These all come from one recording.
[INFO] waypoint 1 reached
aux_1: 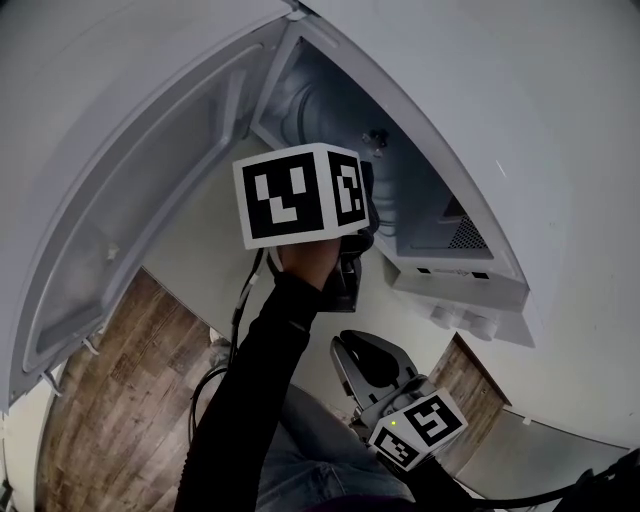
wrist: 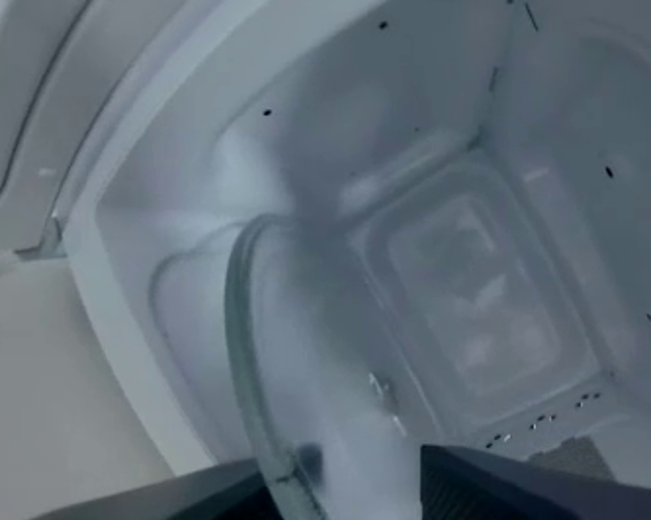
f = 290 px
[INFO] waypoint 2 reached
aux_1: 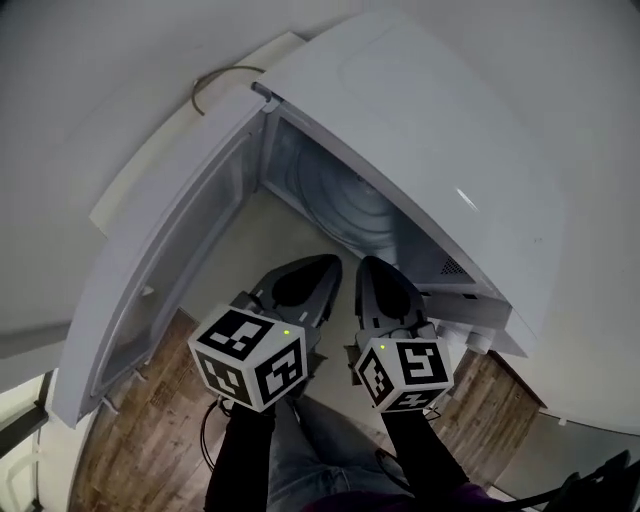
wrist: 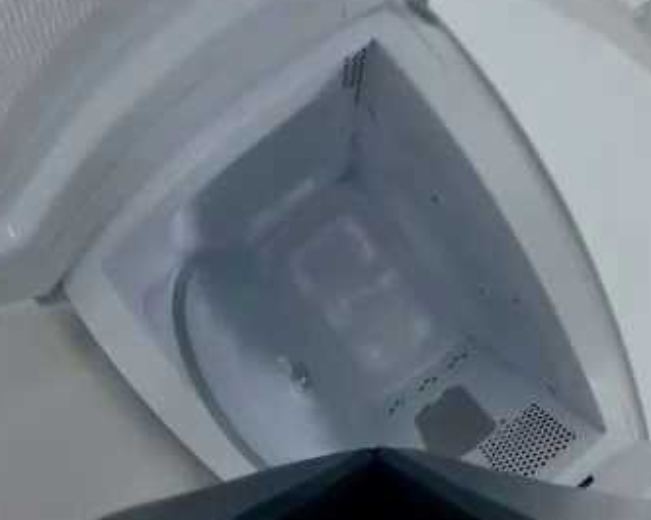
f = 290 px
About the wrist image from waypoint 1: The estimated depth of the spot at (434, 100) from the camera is 17.9 cm.
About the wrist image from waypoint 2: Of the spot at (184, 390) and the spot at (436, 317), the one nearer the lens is the spot at (184, 390).
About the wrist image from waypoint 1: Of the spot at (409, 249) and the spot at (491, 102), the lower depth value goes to the spot at (491, 102).
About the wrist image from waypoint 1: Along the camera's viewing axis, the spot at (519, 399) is 24.9 cm out.
